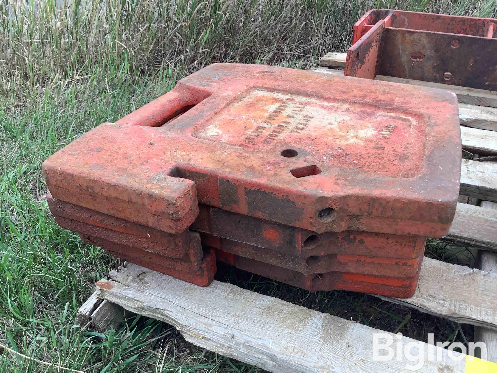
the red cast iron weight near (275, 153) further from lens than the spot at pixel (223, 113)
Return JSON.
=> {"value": false}
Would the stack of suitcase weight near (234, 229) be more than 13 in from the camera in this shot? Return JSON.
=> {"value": true}
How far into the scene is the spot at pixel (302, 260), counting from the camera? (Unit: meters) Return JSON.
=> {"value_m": 0.762}
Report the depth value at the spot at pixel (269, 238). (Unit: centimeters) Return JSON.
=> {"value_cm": 75.3}
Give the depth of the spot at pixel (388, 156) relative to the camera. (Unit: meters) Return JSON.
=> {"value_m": 0.764}
